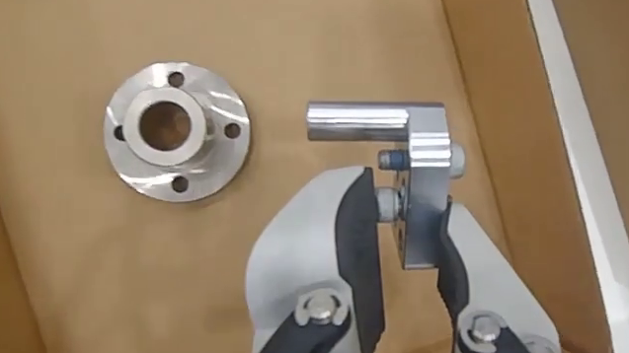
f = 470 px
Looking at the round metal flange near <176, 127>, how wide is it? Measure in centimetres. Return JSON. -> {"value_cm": 5.8}
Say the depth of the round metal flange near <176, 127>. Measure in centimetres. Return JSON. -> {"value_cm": 19.9}
